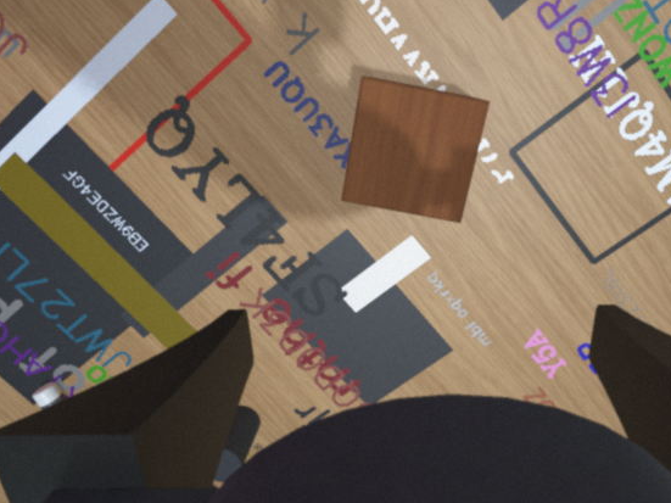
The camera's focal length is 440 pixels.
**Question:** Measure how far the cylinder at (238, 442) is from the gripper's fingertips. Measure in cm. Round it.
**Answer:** 23

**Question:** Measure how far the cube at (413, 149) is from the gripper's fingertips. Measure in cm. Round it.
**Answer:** 10

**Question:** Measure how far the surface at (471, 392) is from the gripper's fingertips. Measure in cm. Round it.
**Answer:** 21

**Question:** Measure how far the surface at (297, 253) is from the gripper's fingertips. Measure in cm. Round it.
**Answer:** 18

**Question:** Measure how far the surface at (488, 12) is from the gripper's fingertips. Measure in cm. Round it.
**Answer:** 19

